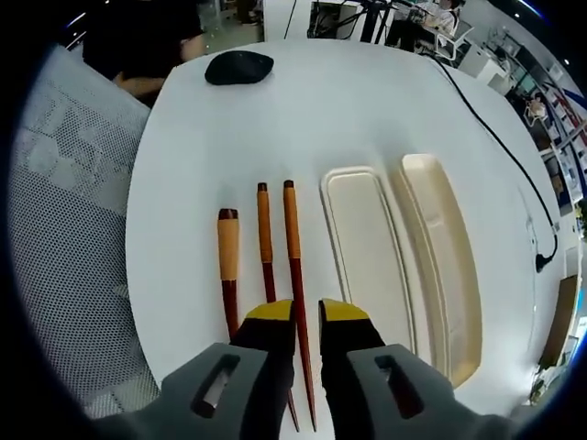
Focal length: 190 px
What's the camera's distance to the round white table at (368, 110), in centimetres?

Roughly 19 centimetres.

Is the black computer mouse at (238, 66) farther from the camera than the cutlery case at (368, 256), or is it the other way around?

Probably the black computer mouse.

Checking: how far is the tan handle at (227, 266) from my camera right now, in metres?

It's 0.13 metres away.

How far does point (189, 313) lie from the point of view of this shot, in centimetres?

12 centimetres.

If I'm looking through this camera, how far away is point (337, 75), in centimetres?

Its depth is about 22 centimetres.

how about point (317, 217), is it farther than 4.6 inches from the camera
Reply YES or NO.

YES

